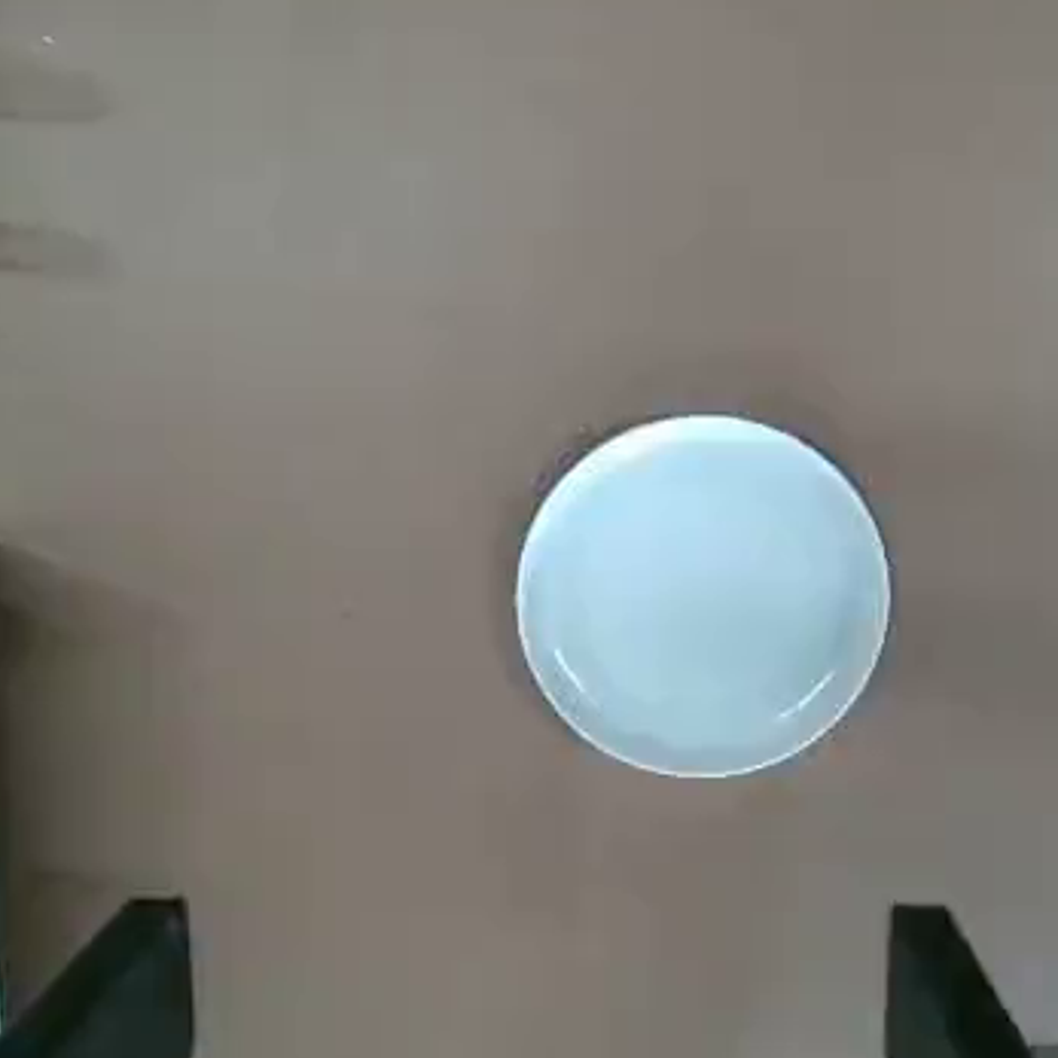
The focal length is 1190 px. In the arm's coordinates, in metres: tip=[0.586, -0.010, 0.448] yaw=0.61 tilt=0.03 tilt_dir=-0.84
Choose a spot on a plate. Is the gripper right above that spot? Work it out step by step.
Plate: pixel (702, 574)
Going straight down, the gripper lands at: (603, 500)
Gap right in the picture ≈ 0.049 m
Gap up in the picture ≈ -0.038 m
Picture right, in the arm's axes = (cos(yaw), sin(yaw)) = (cos(0.61), sin(0.61)) = (0.820, 0.573)
Picture up, in the arm's axes = (-sin(yaw), cos(yaw)) = (-0.573, 0.820)
Move = gap right × picture right + gap up × picture up = 0.049 × (0.820, 0.573) + (-0.038) × (-0.573, 0.820) = (0.062, -0.003) m
Goal = tip + move = (0.586, -0.010) + (0.062, -0.003) = (0.648, -0.013) m
Distance to move = √(0.062² + (-0.003)²) = 0.062 m
Lined up (within 0.02 m)? 0.062 ≥ 0.02, so no
